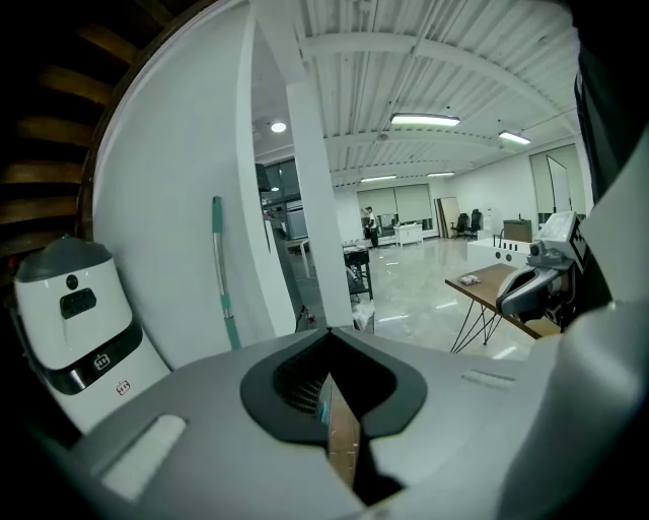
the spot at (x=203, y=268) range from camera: 0.38 m.
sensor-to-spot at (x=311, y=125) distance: 1.03 m.
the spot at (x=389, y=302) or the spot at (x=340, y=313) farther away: The spot at (x=389, y=302).
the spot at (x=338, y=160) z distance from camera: 3.55 m.
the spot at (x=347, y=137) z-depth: 2.44 m.
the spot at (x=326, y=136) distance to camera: 2.40 m.
